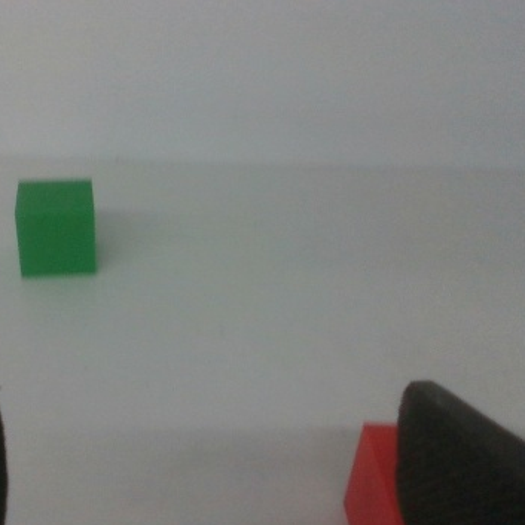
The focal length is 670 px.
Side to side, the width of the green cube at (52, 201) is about 4.9 centimetres.
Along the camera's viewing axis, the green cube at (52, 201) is 44.0 centimetres out.
